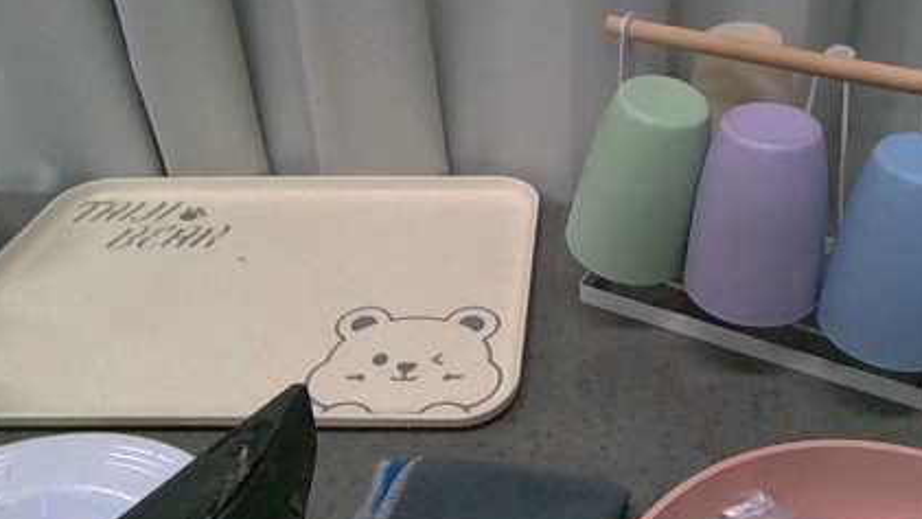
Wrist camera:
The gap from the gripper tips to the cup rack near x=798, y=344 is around 440 mm.
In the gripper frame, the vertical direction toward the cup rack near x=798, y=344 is down.
